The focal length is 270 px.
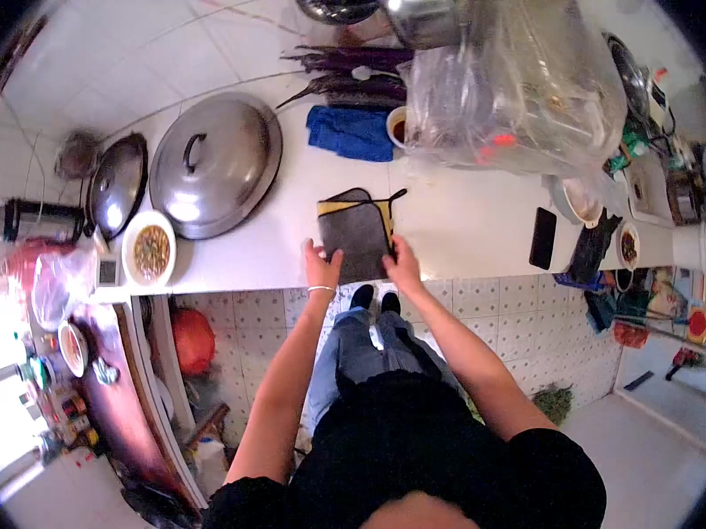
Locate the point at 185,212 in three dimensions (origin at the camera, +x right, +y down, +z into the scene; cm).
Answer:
(-42.3, -13.8, 58.2)

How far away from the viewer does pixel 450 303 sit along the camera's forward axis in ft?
4.51

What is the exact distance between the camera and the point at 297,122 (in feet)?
1.97

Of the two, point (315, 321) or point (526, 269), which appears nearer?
point (315, 321)

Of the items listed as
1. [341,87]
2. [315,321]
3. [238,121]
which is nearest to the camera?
[315,321]

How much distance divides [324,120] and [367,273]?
15.05 inches

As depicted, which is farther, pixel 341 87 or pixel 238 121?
pixel 238 121

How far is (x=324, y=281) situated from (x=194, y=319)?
1121 millimetres

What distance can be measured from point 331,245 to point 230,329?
3.497ft

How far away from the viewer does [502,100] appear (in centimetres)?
28.1

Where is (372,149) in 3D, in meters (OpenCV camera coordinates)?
(0.046, -0.269, 0.595)

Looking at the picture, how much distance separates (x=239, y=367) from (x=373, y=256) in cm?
117.6

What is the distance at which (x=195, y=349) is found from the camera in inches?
46.91

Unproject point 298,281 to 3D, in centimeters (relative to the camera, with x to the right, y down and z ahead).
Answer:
(-12.8, 4.0, 63.0)

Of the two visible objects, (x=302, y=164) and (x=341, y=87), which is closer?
(x=341, y=87)

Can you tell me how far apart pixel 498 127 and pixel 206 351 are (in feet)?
5.02

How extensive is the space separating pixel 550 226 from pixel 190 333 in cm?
158.8

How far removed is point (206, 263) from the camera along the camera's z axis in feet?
2.04

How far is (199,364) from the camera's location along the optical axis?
47.01 inches

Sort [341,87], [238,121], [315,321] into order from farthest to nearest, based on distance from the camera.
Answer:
[238,121] → [341,87] → [315,321]

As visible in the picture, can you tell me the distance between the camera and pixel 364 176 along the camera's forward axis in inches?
24.07

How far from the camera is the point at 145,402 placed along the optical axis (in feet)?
2.21

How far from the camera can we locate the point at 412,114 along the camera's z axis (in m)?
0.48
